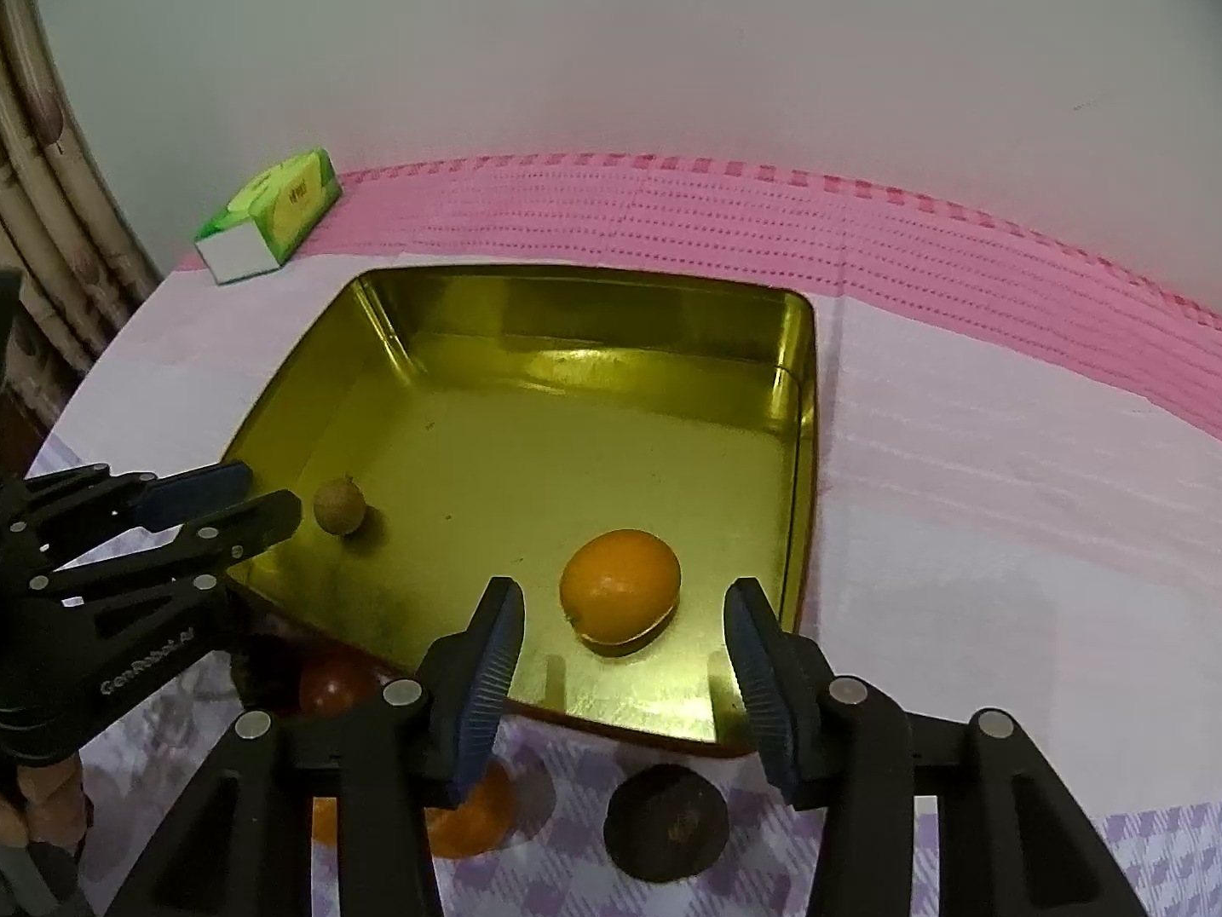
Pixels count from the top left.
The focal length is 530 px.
How wide is the orange at (618,586) where the fingers would close on it? In cm, please.
4.1
How far away from the viewer does the red tomato at (338,679) sit? In cm, please.
15.5
